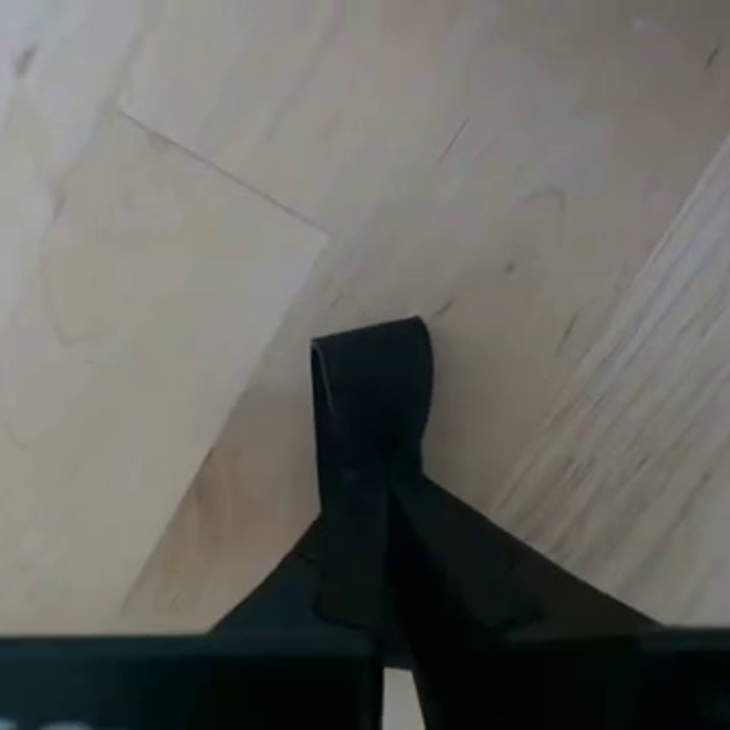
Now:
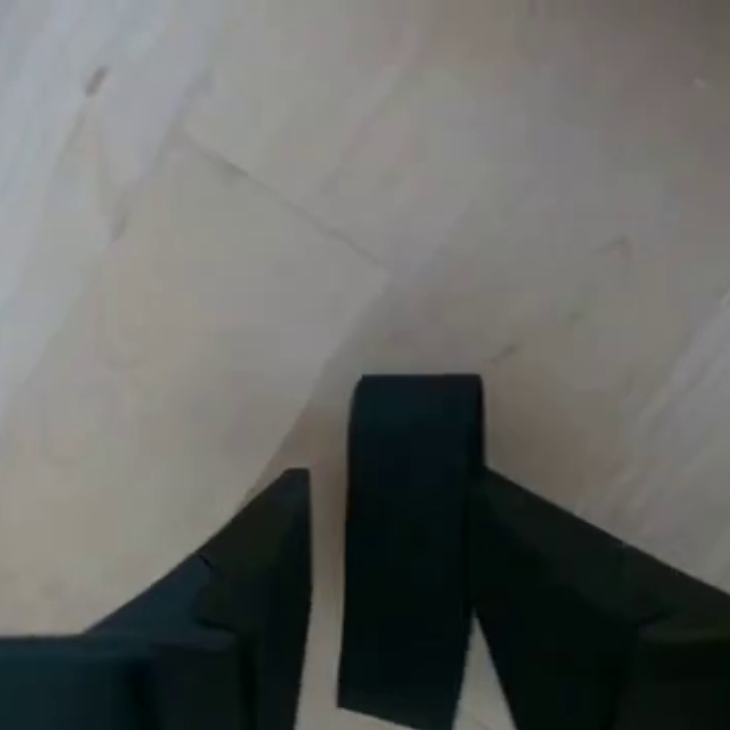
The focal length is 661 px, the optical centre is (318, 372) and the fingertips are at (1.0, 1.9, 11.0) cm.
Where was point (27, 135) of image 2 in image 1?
out of view
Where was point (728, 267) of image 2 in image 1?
[662, 208]
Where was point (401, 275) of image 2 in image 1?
[340, 237]
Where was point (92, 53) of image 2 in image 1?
[20, 35]
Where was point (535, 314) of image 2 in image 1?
[474, 265]
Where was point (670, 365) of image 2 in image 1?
[610, 308]
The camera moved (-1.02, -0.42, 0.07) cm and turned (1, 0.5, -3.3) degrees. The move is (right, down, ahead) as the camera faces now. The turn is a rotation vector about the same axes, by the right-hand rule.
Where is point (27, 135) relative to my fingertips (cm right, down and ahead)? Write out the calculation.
In image 1: out of view, so can't triangulate
Depth ≈ 12.1 cm
Right of the camera = (x - centre x) · depth / focal length = (27 - 318) · 12.1 / 661 = -5.3 cm
Down from the camera = (y - centre y) · depth / focal length = (135 - 372) · 12.1 / 661 = -4.3 cm
Offset = (right, down, depth) - fingertips = (-5.3, -4.3, 12.1) - (1.0, 1.9, 11.0) = (-6.3, -6.2, 1.1) cm
Is that point where the fingertips would close? no
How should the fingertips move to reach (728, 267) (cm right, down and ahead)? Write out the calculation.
In image 1: (662, 208)
Lens distortion: small
Without the rotation = (662, 208) rotated by (-1, -0.5, 3.3) degrees = (662, 241)
Disparity in x = 662 - 728 = -66 px
Pixels from centre = 662 - 318 = 344 px
Depth = (focal length · move right - pixels from centre · move ahead) / disparity = (661 · (-1.02) - 344 · 0.07) / (-66) = (-674.22 - 24.08) / (-66) = -698.3 / (-66) = 10.6 cm
Right of the camera = (x - centre x) · depth / focal length = (728 - 318) · 10.6 / 661 = 6.6 cm
Down from the camera = (y - centre y) · depth / focal length = (267 - 372) · 10.6 / 661 = -1.7 cm
Offset = (right, down, depth) - fingertips = (6.6, -1.7, 10.6) - (1.0, 1.9, 11.0) = (5.6, -3.6, -0.4) cm
Is that point where the fingertips would close? no
